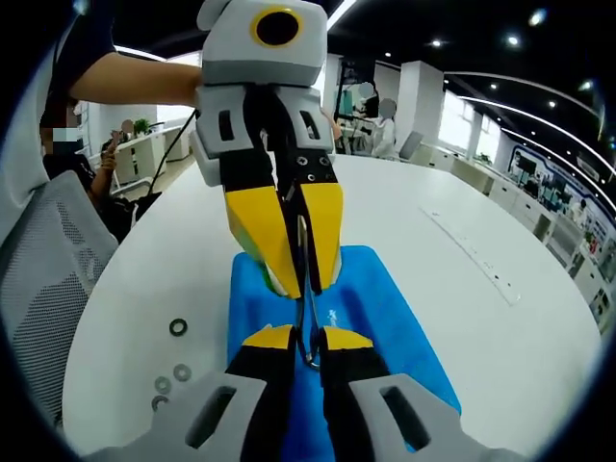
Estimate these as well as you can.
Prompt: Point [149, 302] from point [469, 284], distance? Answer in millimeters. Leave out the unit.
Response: 399

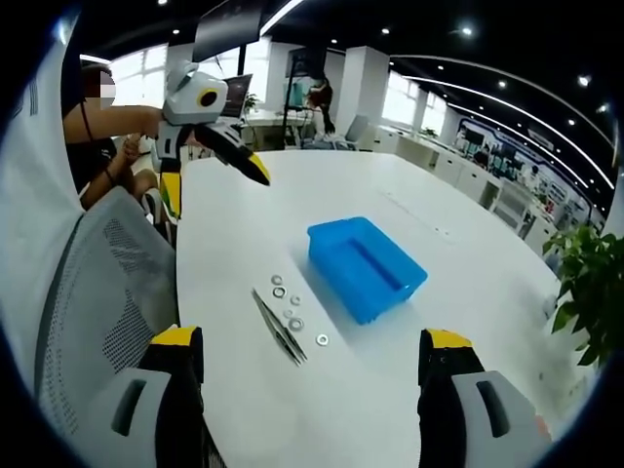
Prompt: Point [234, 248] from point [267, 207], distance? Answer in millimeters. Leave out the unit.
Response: 152

